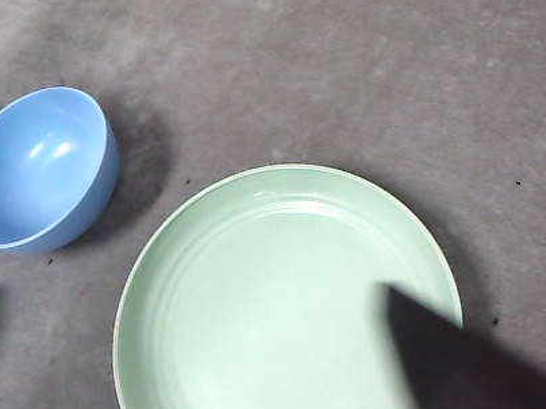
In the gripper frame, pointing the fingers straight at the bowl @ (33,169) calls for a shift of 12.9 cm left and 12.0 cm down.
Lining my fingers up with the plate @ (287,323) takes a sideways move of 5.6 cm right.
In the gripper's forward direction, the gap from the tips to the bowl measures 36.0 cm.
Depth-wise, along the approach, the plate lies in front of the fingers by 19.2 cm.
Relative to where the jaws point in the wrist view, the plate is 14.7 cm down.
